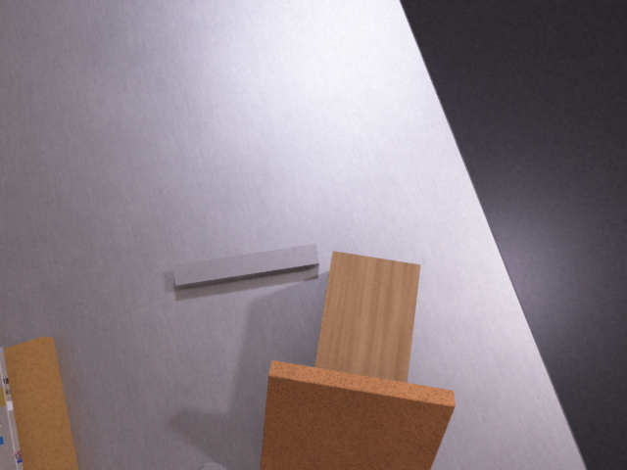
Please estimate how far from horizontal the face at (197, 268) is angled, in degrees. 0 degrees.
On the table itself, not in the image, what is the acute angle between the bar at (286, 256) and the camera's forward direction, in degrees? 81 degrees.
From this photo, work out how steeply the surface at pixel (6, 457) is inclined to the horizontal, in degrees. 10 degrees.
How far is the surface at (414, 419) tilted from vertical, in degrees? 43 degrees.
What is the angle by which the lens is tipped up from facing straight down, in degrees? 14 degrees.
